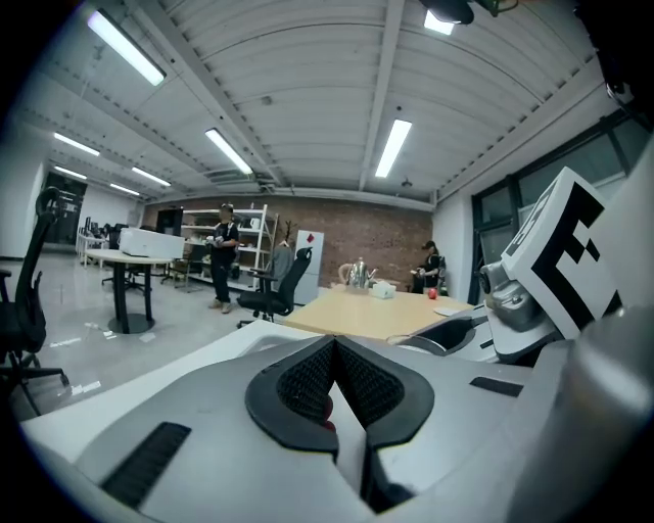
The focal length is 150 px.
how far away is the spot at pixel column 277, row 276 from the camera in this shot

roughly 302.3 cm

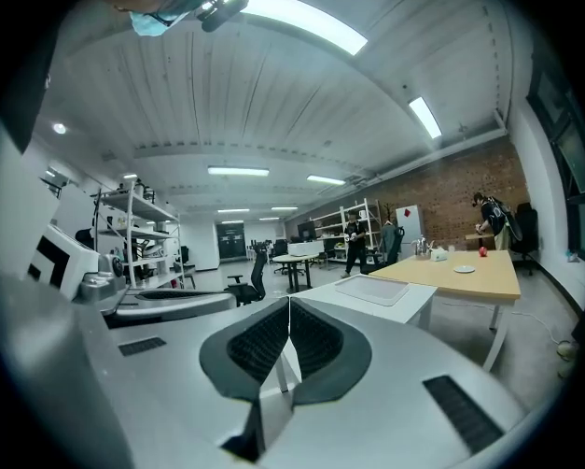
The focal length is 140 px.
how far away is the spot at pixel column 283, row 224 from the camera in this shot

roughly 719.3 cm

